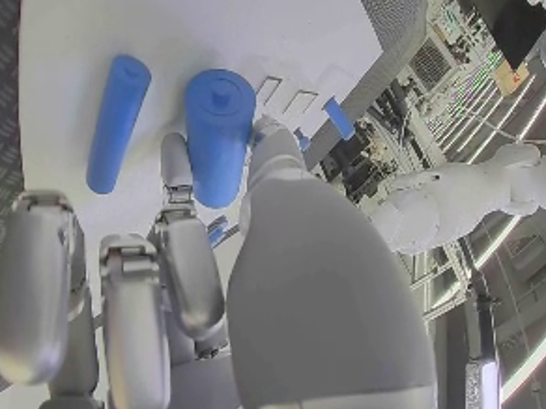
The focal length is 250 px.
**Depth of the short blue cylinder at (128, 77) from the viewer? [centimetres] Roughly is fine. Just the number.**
7

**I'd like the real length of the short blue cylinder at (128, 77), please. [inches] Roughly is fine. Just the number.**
2

